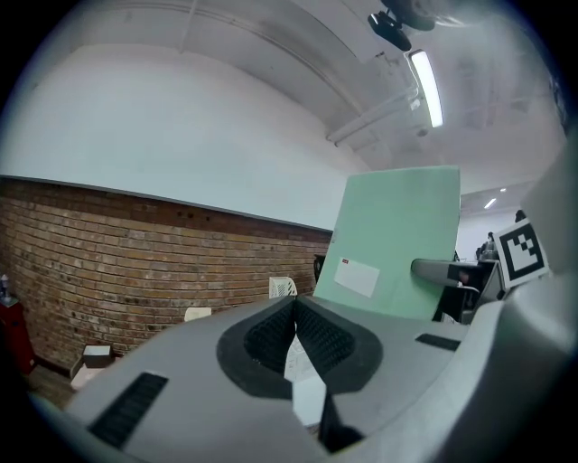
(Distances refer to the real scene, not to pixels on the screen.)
<question>I'm wondering how far the spot at pixel (358, 173) is from the spot at pixel (267, 175).</question>
<answer>Approx. 185.8 cm.</answer>
<question>depth from camera for the spot at pixel (358, 173)</question>
<answer>Approx. 215.8 cm.</answer>
<question>Which one is deeper in the image, the spot at pixel (280, 172) or the spot at pixel (393, 166)?</question>
<answer>The spot at pixel (393, 166).</answer>
<question>Where along the depth axis is the spot at pixel (253, 115), counting from the camera?</question>
<answer>Approx. 99.9 cm.</answer>
<question>Can you see whether the spot at pixel (267, 112) or the spot at pixel (219, 112) is farther from the camera?</question>
<answer>The spot at pixel (267, 112).</answer>
